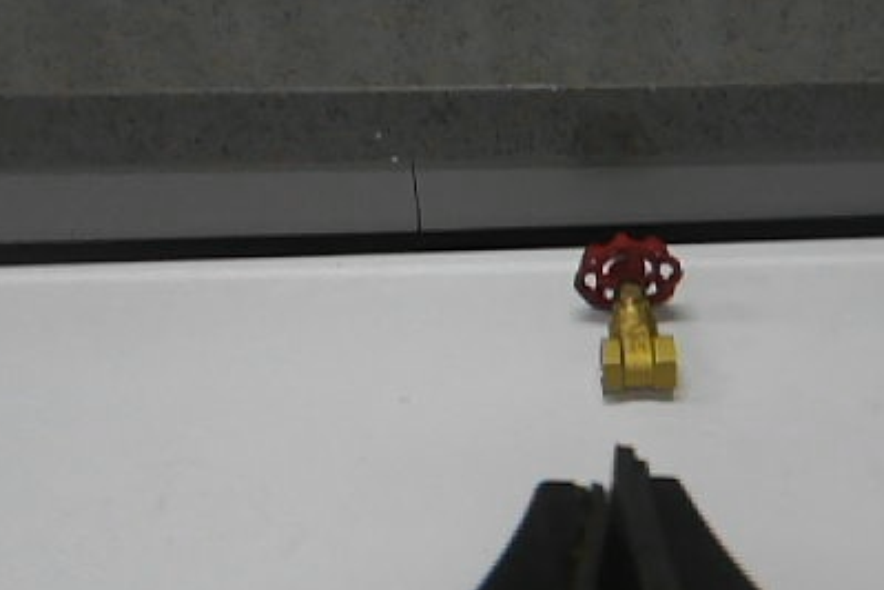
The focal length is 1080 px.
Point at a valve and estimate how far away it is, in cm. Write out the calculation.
Location: (630, 273)
Opposite edges: (628, 236), (628, 389)
Size in pixels = 389 - 236 = 153 px
Actual size ≈ 7.3 cm
Depth = focal length × actual size / size in pixels = 1080 × 7.3 / 153 = 51.5 cm
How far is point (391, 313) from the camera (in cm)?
54.2
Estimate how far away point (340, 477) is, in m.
0.452
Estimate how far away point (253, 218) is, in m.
0.581
